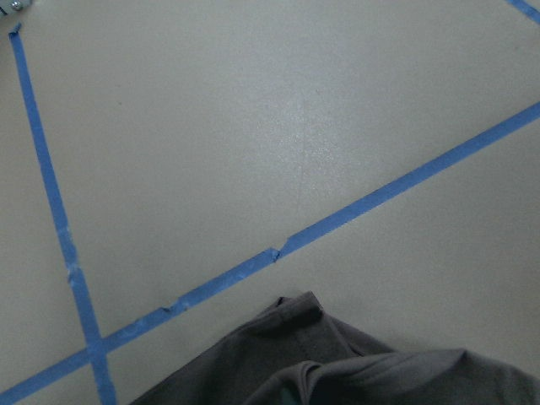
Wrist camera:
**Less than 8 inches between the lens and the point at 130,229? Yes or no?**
No.

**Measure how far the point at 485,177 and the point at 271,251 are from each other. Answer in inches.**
Straight line: 5.8 inches.

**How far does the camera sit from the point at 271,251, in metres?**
Roughly 0.254 metres from the viewpoint.

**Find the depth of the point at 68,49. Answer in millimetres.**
I'd say 380 millimetres.

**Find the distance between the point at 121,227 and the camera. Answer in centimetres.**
Looks like 28.0 centimetres.

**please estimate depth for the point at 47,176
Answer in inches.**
That's 12.3 inches.

